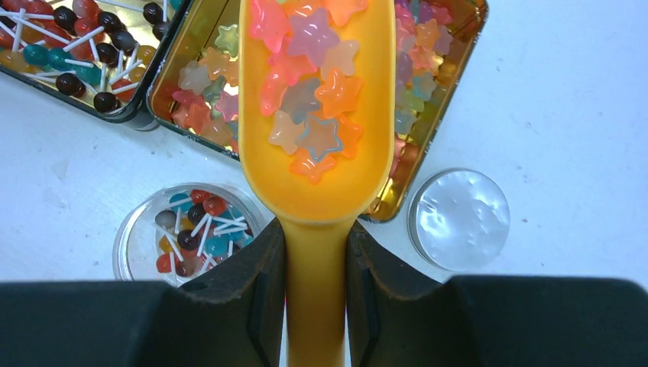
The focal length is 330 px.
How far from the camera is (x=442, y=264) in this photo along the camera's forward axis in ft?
0.863

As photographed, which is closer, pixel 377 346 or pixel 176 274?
pixel 377 346

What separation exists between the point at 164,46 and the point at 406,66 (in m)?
0.168

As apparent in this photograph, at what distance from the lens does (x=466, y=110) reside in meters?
0.276

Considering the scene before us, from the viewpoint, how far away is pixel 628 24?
298 mm

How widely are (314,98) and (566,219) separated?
0.283 metres

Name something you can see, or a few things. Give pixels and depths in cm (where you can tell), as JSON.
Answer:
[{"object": "round clear lid", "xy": [458, 219]}, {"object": "orange plastic scoop", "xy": [321, 199], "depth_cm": 11.9}]

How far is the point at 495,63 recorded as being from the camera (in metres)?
0.280

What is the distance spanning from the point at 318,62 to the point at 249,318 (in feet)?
0.297

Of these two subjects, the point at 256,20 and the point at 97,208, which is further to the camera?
the point at 97,208

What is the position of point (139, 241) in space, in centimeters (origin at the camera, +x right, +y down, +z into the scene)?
(-13.3, 4.3, 24.0)

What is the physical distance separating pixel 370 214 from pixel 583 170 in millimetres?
215

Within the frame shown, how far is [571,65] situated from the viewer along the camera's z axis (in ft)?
0.952

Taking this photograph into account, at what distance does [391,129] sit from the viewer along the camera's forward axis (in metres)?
0.122

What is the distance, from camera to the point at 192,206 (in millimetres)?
225

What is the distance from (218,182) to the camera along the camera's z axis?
0.248m

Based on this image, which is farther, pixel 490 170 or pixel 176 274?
pixel 490 170

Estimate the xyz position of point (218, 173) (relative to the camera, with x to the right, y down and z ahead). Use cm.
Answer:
(-7.7, -0.7, 24.8)
